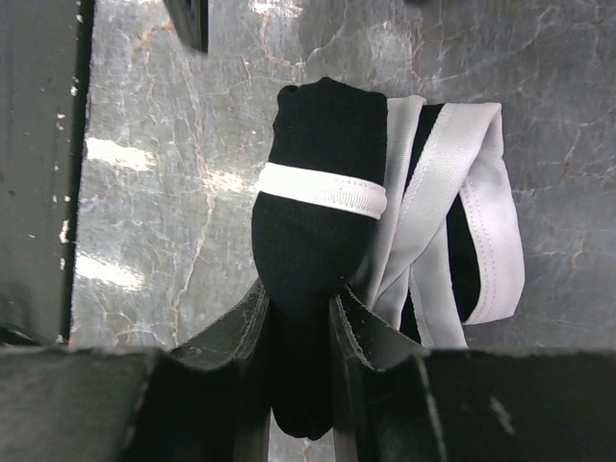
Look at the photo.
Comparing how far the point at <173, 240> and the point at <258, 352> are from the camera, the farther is the point at <173, 240>.
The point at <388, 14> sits 13.6 centimeters from the camera.
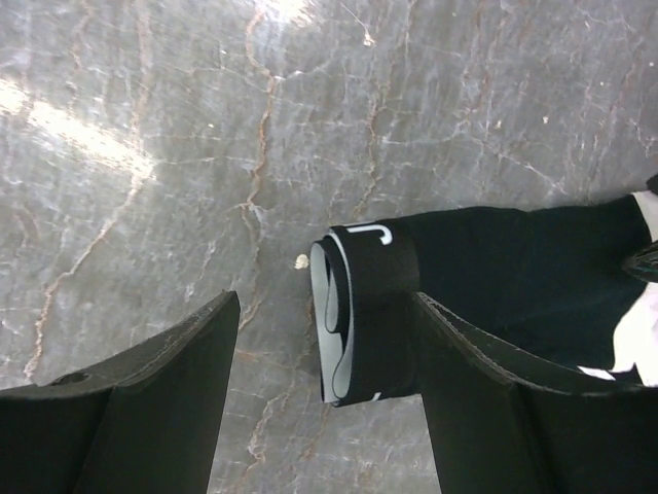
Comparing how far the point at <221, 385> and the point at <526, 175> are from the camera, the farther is the point at <526, 175>.
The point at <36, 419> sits 4.7 centimeters from the camera.
